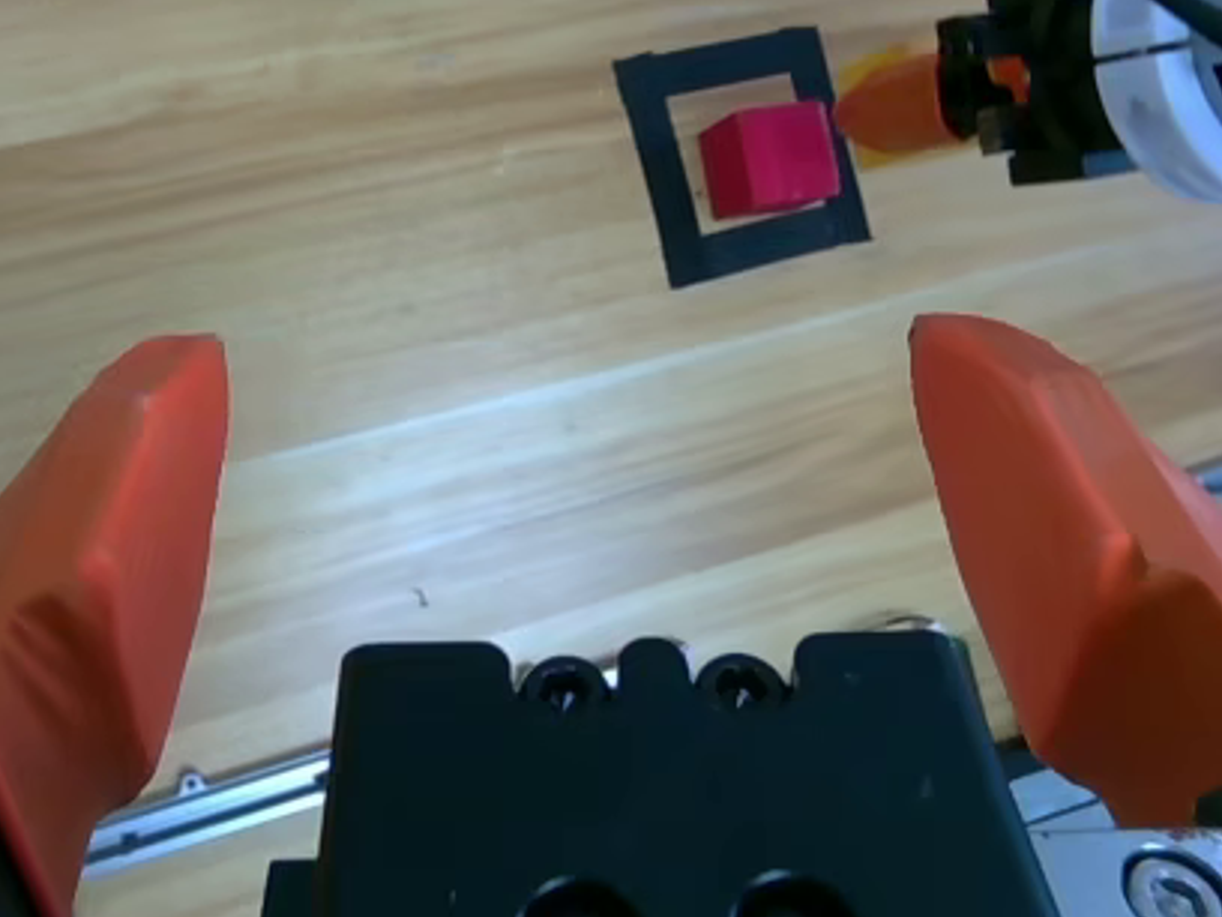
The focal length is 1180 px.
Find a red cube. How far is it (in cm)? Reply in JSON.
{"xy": [765, 157], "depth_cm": 47.9}
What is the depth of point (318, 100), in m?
0.482
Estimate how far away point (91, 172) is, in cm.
45.7
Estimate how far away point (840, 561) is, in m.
0.511
